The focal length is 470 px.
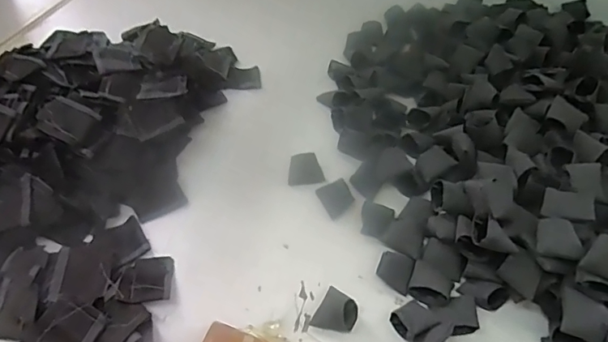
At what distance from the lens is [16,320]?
0.41m

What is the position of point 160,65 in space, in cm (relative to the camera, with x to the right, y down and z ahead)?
(-17.0, -12.5, 55.7)

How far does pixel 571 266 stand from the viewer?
0.43 m

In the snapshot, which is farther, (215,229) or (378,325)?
(215,229)

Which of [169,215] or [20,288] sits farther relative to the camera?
[169,215]

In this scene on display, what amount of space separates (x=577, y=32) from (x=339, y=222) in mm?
451

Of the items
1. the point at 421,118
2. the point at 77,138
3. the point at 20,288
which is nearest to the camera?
the point at 20,288

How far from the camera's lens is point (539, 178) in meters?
0.50

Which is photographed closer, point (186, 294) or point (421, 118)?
point (186, 294)

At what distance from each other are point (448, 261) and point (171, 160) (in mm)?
326

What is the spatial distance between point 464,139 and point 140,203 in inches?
14.51

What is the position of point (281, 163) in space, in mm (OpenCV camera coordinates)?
(-27, -9, 572)

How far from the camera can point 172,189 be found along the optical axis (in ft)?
1.74

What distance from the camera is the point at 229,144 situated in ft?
1.93

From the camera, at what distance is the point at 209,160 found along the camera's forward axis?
1.864 ft

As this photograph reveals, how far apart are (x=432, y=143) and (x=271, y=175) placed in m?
0.20

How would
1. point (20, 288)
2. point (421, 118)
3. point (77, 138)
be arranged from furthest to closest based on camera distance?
point (421, 118) → point (77, 138) → point (20, 288)

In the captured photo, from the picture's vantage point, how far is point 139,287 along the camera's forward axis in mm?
450

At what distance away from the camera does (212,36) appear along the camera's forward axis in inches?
29.25

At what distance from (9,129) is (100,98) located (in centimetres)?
9.4

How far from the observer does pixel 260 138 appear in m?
0.60

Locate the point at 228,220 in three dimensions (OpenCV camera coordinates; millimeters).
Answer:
(-83, 54, 519)

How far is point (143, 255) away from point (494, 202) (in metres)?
0.35
